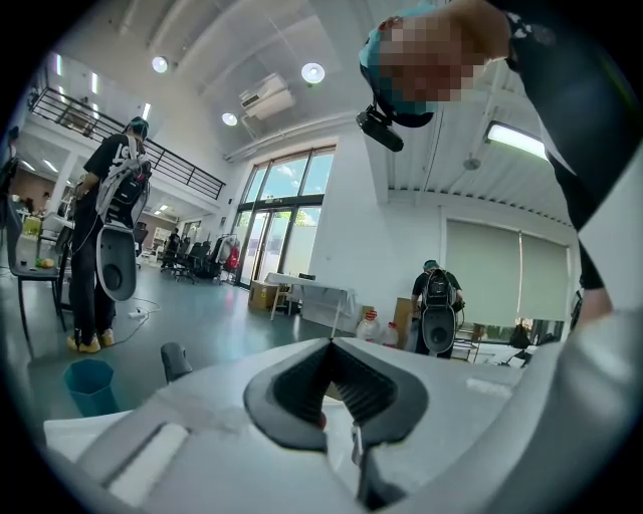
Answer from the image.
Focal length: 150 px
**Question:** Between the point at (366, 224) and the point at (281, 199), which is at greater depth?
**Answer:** the point at (281, 199)

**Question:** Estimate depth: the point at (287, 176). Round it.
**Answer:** approx. 411 cm

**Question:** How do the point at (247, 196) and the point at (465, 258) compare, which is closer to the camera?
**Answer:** the point at (465, 258)

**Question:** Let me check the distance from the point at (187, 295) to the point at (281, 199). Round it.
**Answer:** approx. 322 cm

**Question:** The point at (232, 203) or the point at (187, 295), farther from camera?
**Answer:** the point at (232, 203)

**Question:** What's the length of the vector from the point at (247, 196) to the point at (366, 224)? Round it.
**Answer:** approx. 437 cm

